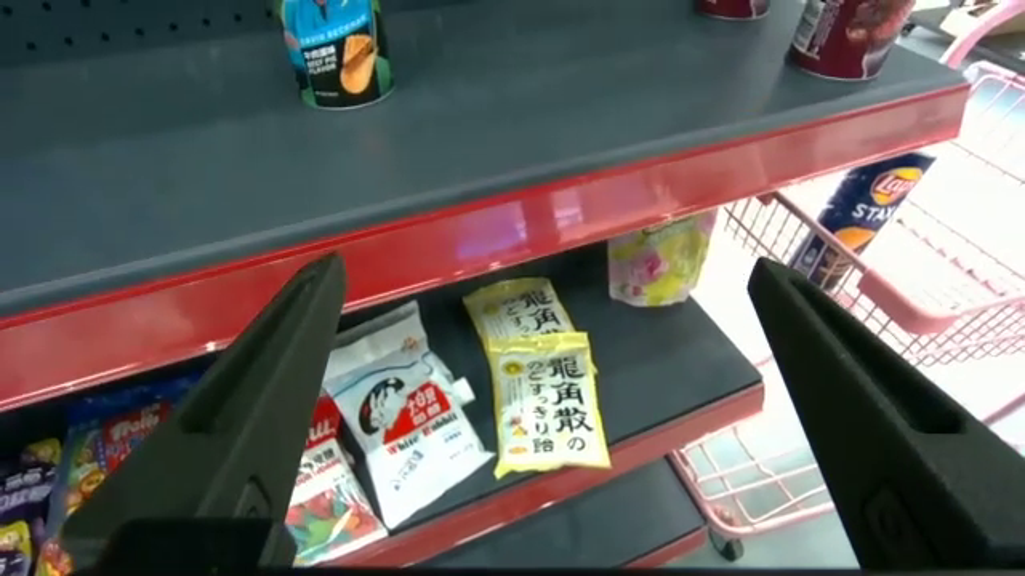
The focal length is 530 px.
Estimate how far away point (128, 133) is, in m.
0.34
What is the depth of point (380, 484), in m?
0.57
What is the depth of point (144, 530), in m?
0.06
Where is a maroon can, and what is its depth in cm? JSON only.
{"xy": [849, 29], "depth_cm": 35.8}
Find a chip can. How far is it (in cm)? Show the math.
Location: (337, 40)
Edges: (291, 59), (385, 40)
Size in the image = sqrt((385 - 291)^2 + (59 - 40)^2) = 96 px
Real size ≈ 6.1 cm
Depth = focal length * real size / size in the image = 530 * 6.1 / 96 = 33.7 cm
